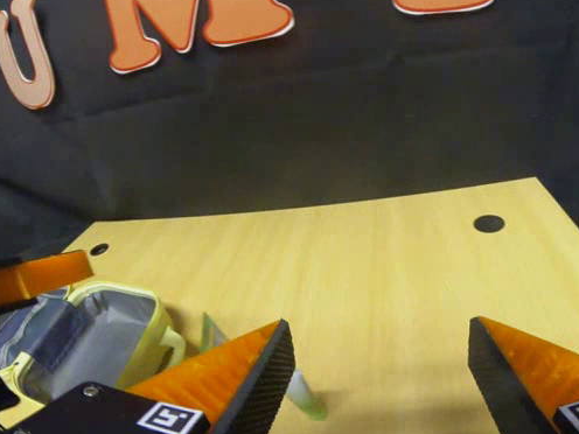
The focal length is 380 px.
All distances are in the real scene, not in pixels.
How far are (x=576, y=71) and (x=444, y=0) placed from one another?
27.6cm

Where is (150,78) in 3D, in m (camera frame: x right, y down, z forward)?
(-0.275, -0.277, 0.635)

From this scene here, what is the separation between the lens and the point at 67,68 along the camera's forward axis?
0.648m

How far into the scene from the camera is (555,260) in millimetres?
445

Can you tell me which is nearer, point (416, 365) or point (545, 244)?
point (416, 365)

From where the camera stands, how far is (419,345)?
0.416 metres

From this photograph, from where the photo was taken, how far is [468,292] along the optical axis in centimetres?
46.1

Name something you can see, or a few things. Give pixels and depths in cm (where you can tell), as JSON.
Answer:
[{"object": "tube", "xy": [301, 398]}, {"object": "suitcase", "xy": [88, 331], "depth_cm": 55.7}]

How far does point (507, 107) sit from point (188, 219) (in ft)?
2.384

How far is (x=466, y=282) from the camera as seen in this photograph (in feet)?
1.564

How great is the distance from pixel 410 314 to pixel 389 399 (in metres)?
0.144

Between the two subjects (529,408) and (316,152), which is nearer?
(529,408)

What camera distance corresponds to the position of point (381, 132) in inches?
24.77

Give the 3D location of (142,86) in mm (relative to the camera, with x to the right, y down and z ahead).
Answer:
(-294, -264, 650)

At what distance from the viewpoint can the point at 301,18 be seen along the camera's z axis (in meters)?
0.510

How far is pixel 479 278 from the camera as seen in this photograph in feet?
1.565

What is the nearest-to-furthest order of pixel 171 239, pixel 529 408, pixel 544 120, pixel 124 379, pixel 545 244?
pixel 529 408 < pixel 124 379 < pixel 545 244 < pixel 544 120 < pixel 171 239

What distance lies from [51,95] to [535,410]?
3.124 feet
